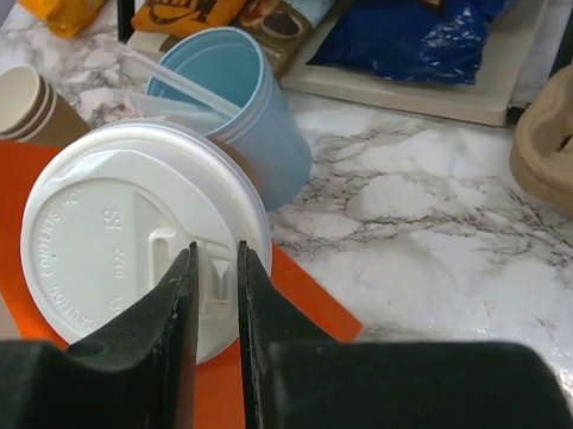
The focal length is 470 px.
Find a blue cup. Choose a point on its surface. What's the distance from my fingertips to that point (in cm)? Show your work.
Where the fingertips would meet: pixel (220, 259), depth ≈ 14.9 cm
Blue cup: pixel (221, 58), depth ≈ 41.3 cm
Forward = object depth - fingertip depth = 41.3 - 14.9 = 26.4 cm
Right of the fingertips ≈ -1.0 cm
Down from the fingertips ≈ -14.2 cm
Distance = sqrt(forward^2 + right^2 + down^2) = sqrt(26.4^2 + (-1.0)^2 + (-14.2)^2) = 30.0 cm
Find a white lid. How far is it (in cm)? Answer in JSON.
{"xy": [139, 189], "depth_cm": 14.4}
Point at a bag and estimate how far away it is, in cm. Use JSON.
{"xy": [417, 27], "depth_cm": 39.0}
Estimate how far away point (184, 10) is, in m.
0.528
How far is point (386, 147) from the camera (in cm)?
45.8
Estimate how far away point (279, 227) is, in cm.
46.7
